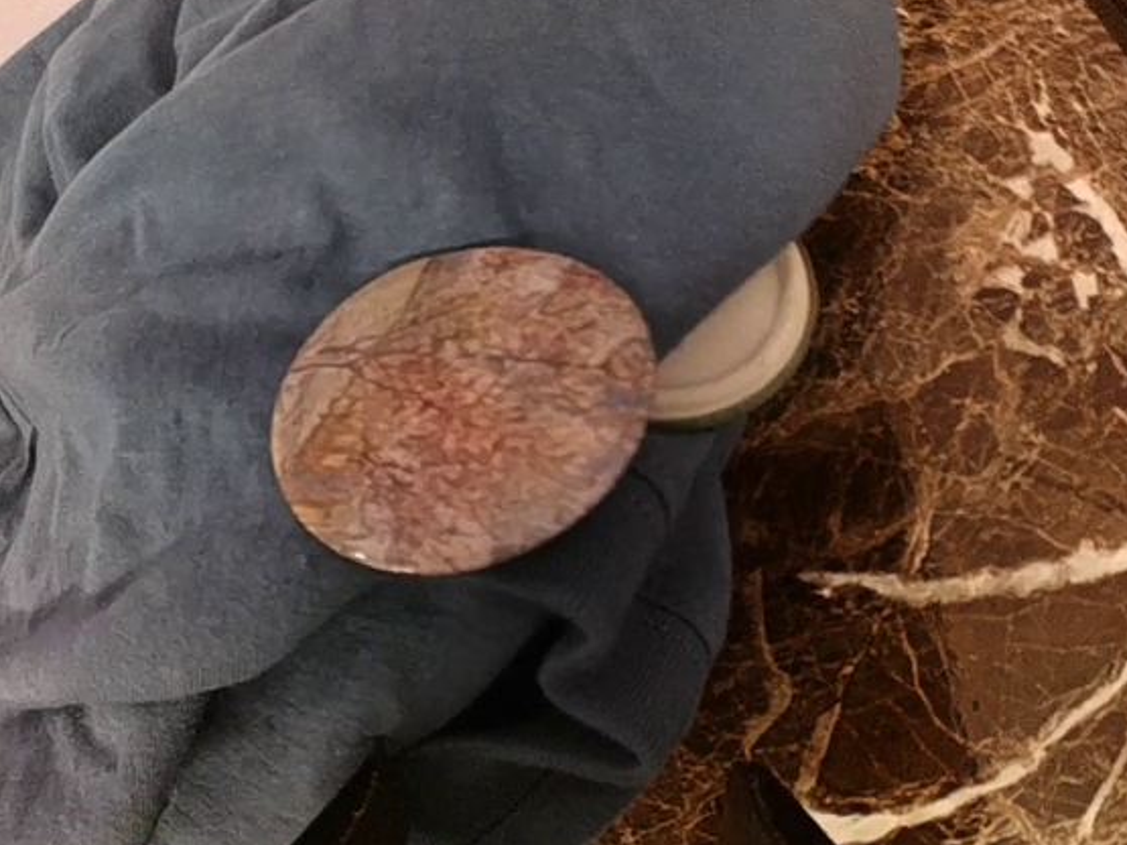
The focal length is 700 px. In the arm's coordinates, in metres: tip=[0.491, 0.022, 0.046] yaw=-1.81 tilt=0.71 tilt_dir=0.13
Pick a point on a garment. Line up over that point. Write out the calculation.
Garment: pixel (238, 135)
Spot straight below the gripper: (567, 795)
Gap right in the picture ≈ -0.040 m
Gap up in the picture ≈ 0.096 m
Picture right, in the arm's axes = (cos(yaw), sin(yaw)) = (cos(-1.81), sin(-1.81)) = (-0.237, -0.972)
Picture up, in the arm's axes = (-sin(yaw), cos(yaw)) = (0.972, -0.237)
Move = gap right × picture right + gap up × picture up = -0.040 × (-0.237, -0.972) + 0.096 × (0.972, -0.237) = (0.103, 0.016) m
Target = tip + move = (0.491, 0.022) + (0.103, 0.016) = (0.594, 0.038) m
Distance to move = √(0.103² + 0.016²) = 0.104 m
Lined up already (within 0.02 m)? 0.104 ≥ 0.02, so no
